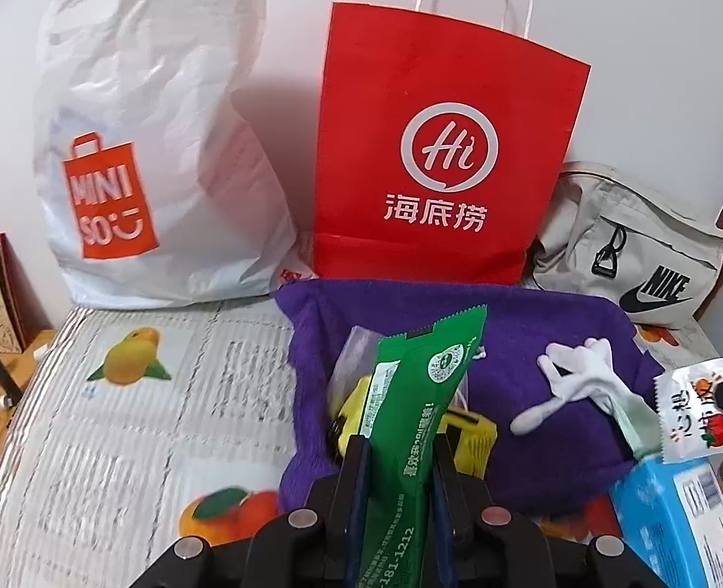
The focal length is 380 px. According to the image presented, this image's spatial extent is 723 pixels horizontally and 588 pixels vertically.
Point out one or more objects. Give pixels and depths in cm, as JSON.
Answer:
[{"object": "blue box", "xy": [683, 531], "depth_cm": 13.8}, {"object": "white plastic bag", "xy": [159, 141], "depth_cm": 21.1}, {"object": "red paper bag", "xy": [439, 153], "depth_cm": 30.7}, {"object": "purple cloth", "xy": [561, 446], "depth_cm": 25.2}, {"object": "long green snack packet", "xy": [409, 409], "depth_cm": 10.5}]

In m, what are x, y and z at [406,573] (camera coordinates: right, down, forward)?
(0.011, 0.076, 0.081)

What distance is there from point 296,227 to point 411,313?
0.150 metres

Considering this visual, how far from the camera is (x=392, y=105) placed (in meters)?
0.283

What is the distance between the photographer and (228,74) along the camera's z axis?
212 millimetres

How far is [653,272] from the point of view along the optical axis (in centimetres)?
35.3

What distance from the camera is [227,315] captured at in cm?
33.4

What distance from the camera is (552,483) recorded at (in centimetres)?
19.5

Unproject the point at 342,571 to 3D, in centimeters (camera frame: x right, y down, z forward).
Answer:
(-0.5, 5.2, 5.7)

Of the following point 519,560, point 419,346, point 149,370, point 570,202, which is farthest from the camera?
point 570,202

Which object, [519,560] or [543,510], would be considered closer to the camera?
[519,560]

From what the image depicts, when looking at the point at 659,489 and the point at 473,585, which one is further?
the point at 659,489

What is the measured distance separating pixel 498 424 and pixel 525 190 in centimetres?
21.7

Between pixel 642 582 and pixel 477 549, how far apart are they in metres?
0.036

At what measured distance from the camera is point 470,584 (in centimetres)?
5.4

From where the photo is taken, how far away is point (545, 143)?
0.296 m

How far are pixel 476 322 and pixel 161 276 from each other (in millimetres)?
269

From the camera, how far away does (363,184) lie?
331mm
